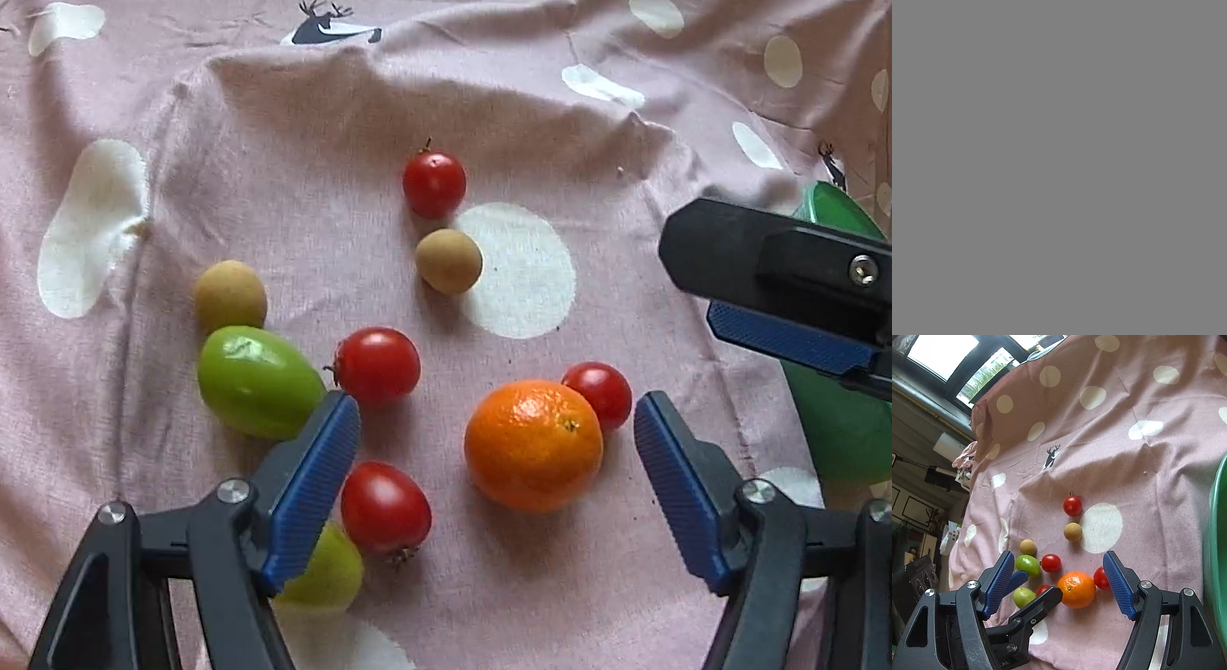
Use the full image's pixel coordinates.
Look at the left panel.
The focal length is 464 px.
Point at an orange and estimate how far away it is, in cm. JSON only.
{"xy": [534, 444], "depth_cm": 13.0}
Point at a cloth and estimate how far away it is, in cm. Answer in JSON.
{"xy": [426, 36], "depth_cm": 23.9}
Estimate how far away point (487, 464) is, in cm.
13.5
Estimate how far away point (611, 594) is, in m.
0.15
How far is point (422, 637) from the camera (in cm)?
11.8
